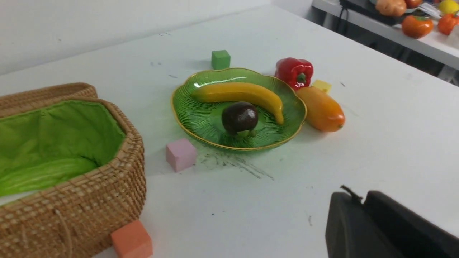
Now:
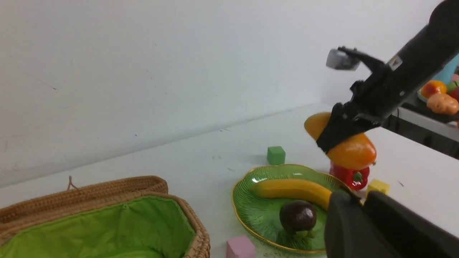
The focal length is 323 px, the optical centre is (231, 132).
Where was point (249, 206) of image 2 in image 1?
[191, 111]
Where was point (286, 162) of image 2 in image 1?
[231, 66]
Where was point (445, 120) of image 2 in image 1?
[391, 23]
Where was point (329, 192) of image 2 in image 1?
[272, 93]
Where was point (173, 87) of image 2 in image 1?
out of view
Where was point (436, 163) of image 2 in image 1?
[378, 64]
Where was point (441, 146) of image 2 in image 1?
[384, 49]
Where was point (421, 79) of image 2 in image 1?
moved
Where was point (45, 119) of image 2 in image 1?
out of view
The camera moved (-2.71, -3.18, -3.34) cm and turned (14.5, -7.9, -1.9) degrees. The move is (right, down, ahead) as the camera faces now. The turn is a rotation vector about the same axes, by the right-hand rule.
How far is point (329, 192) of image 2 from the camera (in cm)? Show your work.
Same point in image 1: (272, 93)
Lens distortion: small
Corrected for the turn = (272, 93) rotated by (-14.5, 7.9, 1.9) degrees = (319, 178)
Parallax in y = 178 - 192 = -14 px
Pixels from centre = 178 - 132 = 46 px
Depth = (focal length * move down - pixels from centre * move ahead) / parallax = (323 * (-3.18) - 46 * (-3.34)) / (-14) = (-1027.14 - (-153.64)) / (-14) = -873.5 / (-14) = 62.4 cm
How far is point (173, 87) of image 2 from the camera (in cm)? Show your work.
Same point in image 1: out of view, so can't triangulate
Depth ~ 80.7 cm
